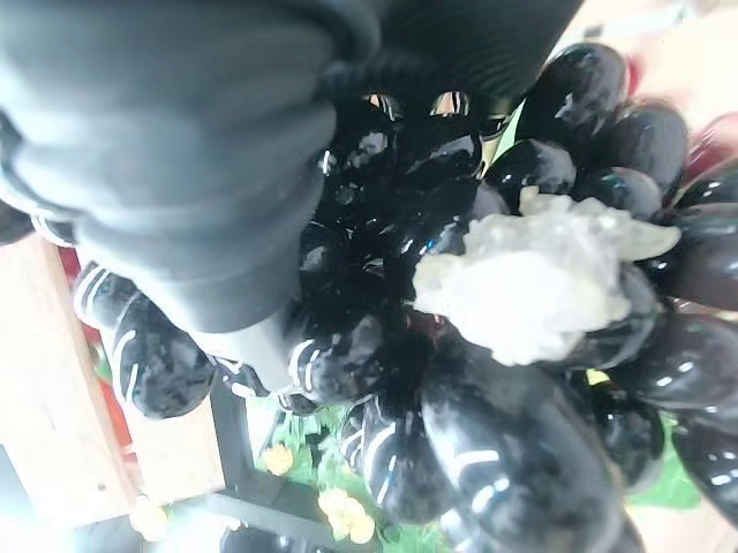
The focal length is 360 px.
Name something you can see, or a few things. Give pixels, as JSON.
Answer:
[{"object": "black grapes", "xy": [519, 380]}]

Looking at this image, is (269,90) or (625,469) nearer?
(269,90)

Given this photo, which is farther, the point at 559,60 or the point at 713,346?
the point at 559,60

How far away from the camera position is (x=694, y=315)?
0.063m

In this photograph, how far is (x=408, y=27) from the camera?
2.26 inches

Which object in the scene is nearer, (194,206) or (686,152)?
(194,206)

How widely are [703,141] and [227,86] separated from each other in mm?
142

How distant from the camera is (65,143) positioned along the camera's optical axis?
40mm

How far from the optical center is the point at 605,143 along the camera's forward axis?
8.3cm

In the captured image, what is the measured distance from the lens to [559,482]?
54 mm

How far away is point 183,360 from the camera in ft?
0.274

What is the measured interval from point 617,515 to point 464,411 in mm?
28

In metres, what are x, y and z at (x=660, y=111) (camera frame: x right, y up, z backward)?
(0.068, 0.040, -0.079)

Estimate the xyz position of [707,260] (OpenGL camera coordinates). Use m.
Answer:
(0.062, 0.006, -0.063)

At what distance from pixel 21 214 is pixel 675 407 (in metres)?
0.135

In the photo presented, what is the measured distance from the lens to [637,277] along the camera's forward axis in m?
0.059

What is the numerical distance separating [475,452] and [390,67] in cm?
6.8

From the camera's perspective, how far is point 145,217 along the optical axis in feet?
0.150
